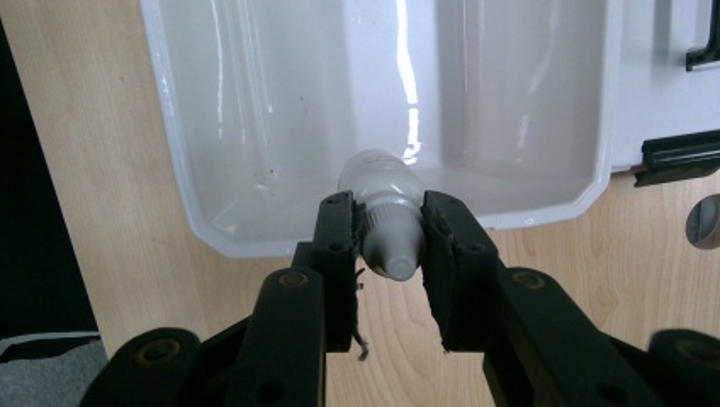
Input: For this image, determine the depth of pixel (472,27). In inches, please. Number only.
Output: 10.1
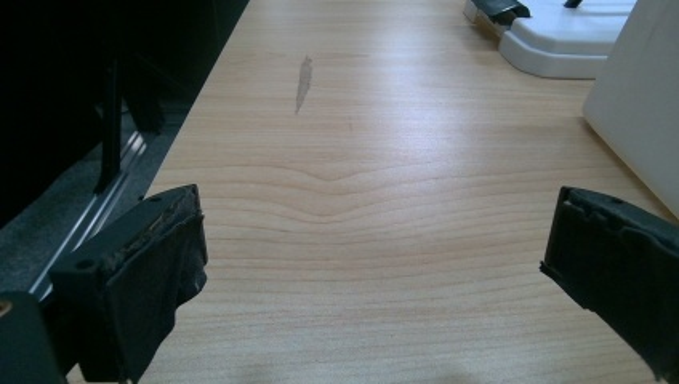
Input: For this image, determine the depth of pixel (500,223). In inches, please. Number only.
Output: 6.0
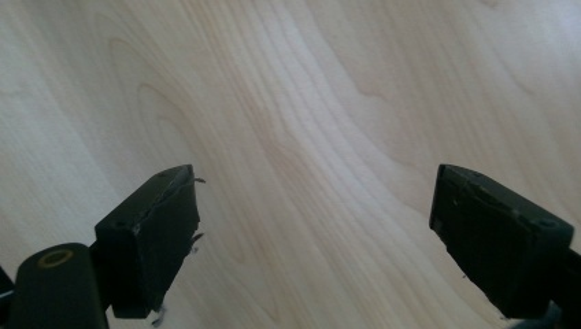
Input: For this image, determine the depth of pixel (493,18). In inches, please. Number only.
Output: 7.7
